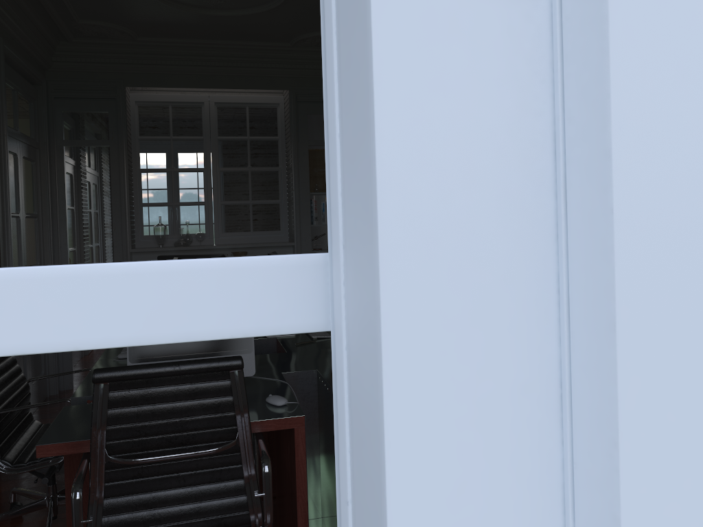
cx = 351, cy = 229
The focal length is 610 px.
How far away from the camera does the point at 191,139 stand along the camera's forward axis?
5.91m

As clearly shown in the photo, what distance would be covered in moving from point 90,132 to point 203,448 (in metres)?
4.28

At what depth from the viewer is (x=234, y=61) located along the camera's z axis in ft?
18.3

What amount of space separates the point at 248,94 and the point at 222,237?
1.45 metres

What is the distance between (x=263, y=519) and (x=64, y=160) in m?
4.32

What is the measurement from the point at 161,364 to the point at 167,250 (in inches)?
155

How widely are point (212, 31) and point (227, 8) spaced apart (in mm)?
568

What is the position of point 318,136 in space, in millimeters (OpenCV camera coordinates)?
(-434, -1242, 8089)

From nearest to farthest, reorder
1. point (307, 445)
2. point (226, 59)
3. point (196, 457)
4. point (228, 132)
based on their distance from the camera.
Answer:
point (196, 457) → point (307, 445) → point (226, 59) → point (228, 132)

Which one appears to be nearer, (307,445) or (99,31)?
(307,445)

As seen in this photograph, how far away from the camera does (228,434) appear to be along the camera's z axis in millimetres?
1867

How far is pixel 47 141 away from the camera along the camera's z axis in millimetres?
5153

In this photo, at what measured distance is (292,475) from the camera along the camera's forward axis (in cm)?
224

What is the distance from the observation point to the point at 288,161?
5.96m

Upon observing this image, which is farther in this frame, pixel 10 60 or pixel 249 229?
pixel 249 229

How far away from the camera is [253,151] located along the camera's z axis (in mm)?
6058

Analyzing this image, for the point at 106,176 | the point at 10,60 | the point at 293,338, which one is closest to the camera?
the point at 293,338

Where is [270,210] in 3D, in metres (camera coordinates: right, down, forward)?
(-0.82, -0.19, 6.10)

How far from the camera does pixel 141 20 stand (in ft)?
15.4

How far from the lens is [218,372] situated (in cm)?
182

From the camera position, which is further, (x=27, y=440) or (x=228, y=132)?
(x=228, y=132)

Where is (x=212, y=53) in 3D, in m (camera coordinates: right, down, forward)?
(-1.26, -1.59, 5.50)

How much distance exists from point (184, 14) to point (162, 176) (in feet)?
5.80
